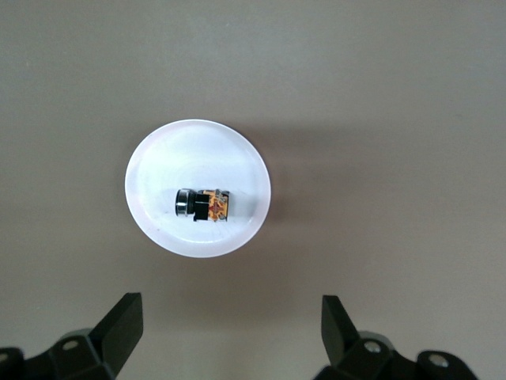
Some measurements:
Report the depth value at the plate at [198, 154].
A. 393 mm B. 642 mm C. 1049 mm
A
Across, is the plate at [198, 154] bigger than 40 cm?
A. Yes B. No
B
